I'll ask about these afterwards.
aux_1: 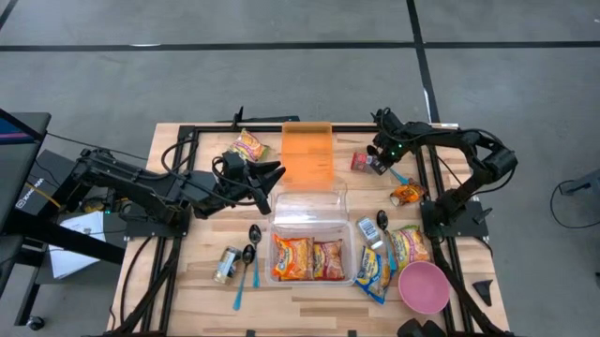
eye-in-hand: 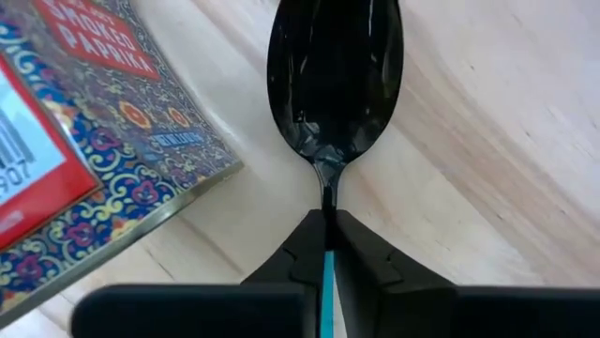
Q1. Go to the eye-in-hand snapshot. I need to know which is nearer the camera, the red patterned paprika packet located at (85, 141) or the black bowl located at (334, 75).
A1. The red patterned paprika packet

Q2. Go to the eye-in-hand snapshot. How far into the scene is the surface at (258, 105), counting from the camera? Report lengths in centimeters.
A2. 11.2cm

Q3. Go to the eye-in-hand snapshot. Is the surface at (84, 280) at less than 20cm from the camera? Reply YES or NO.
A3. YES

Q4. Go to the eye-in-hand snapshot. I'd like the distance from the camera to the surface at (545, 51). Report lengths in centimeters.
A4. 10.5cm

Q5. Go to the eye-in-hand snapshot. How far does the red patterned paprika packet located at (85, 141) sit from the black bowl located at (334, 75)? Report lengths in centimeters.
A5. 7.4cm

